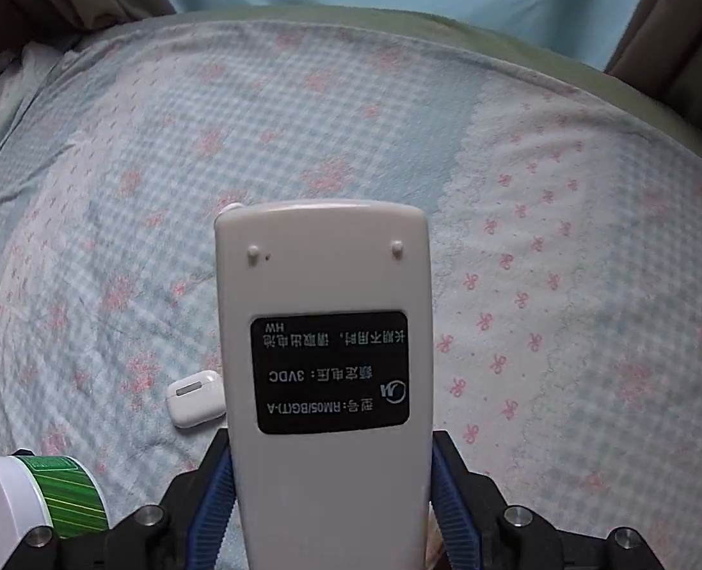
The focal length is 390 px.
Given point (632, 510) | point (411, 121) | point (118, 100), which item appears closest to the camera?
point (632, 510)

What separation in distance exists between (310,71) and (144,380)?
458 millimetres

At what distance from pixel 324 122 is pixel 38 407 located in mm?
523

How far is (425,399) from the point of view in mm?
98

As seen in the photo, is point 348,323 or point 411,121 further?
point 411,121

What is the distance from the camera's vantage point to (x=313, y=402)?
0.09m

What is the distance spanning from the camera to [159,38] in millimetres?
620

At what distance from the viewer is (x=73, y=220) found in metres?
0.48

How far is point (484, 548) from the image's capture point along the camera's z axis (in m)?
0.07

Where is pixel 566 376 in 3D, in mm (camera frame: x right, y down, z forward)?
(198, 77, 313)

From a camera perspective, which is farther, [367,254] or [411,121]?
[411,121]

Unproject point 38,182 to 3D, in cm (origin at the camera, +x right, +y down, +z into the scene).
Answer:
(-57.3, -21.6, 54.6)

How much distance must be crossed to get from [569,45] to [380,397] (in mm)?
860

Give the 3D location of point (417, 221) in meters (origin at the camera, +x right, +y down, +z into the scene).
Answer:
(0.018, -0.017, 0.103)

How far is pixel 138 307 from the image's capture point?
407 millimetres

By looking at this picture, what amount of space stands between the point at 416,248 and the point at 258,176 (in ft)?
1.26

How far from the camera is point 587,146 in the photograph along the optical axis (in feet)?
1.30

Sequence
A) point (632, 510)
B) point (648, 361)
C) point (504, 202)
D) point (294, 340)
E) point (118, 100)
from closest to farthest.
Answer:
point (294, 340)
point (632, 510)
point (648, 361)
point (504, 202)
point (118, 100)

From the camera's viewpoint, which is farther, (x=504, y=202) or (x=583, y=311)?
(x=504, y=202)

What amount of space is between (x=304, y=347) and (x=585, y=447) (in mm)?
320

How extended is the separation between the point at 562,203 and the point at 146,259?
1.567 ft

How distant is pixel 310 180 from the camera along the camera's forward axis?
1.414 ft

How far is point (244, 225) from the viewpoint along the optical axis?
0.317ft
